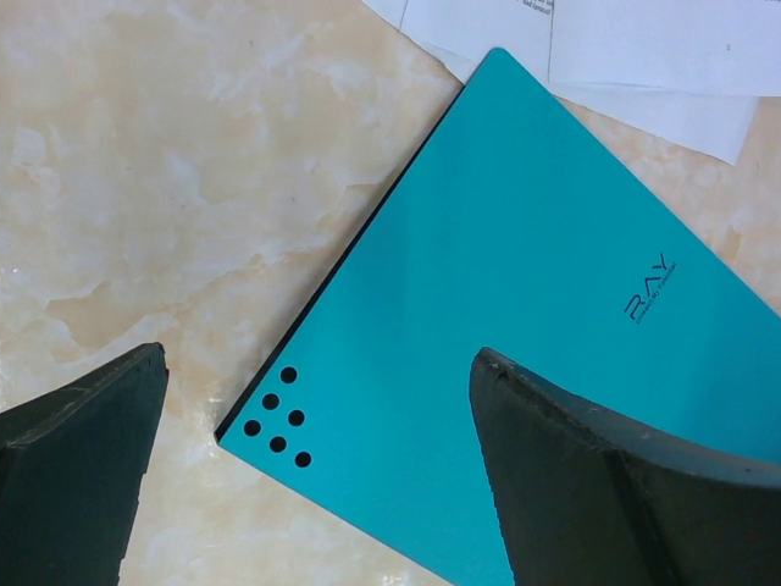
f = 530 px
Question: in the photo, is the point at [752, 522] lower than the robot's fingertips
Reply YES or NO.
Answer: YES.

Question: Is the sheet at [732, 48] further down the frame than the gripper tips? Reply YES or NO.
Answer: NO.

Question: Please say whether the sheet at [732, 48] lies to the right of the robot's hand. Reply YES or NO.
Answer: YES

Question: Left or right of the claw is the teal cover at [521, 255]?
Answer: Right, no doubt.

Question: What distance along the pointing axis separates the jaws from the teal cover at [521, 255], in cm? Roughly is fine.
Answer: 11 cm.

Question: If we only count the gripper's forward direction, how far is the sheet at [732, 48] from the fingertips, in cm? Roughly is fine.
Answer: Approx. 20 cm.

